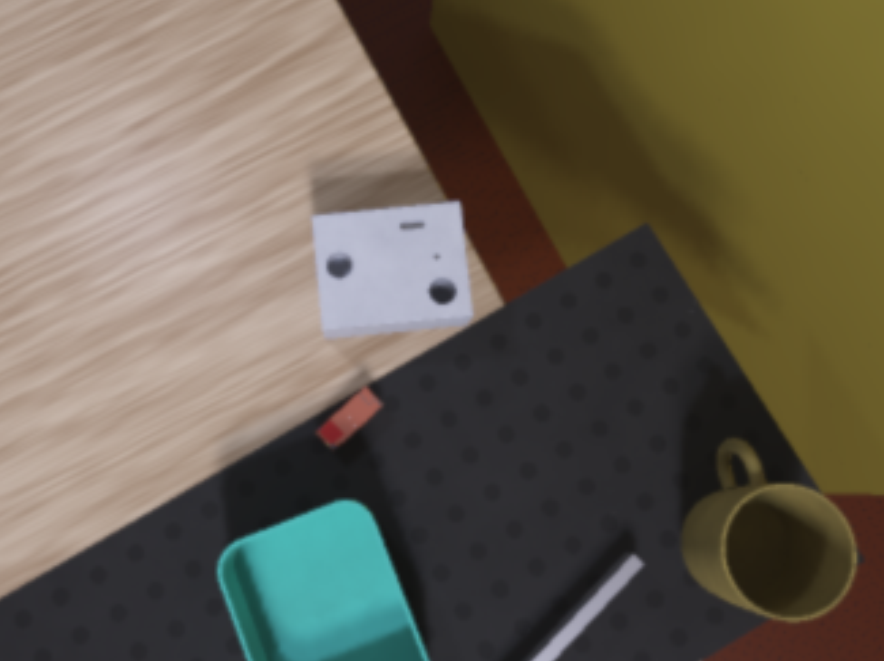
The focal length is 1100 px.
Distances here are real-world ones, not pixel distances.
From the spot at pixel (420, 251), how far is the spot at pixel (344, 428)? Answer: 14 cm
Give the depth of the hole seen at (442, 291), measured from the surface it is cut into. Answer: 3 cm
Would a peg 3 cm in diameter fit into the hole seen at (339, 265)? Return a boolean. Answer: false
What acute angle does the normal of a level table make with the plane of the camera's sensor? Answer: 81°
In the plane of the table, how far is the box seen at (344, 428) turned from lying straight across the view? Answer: 44°
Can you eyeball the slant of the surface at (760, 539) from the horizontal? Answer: 0°
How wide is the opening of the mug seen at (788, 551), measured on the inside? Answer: 8 cm
